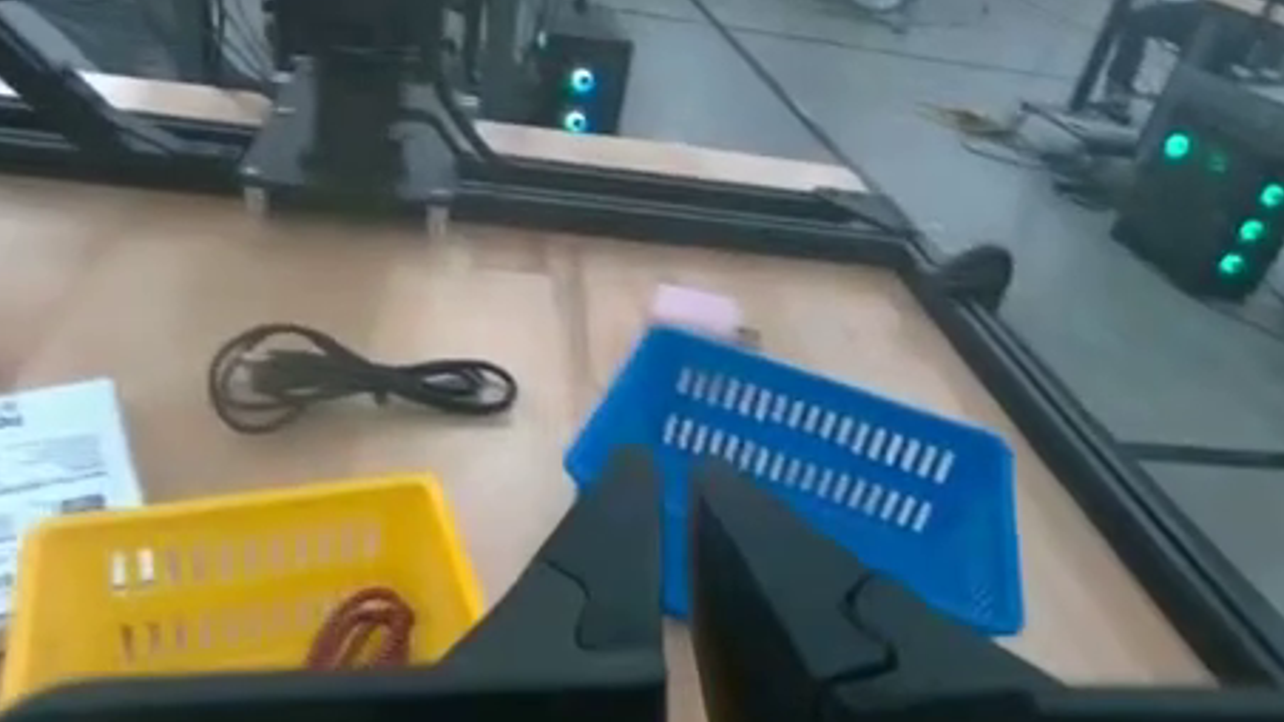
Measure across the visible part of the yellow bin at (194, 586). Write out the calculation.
Actual size ≈ 11.2 cm
Edges: (15, 607), (470, 564)
Apparent size = √((470 - 15)² + (607 - 564)²) = 457 px
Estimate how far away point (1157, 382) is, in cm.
251.5
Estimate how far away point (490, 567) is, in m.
0.34
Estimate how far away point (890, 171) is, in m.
3.58
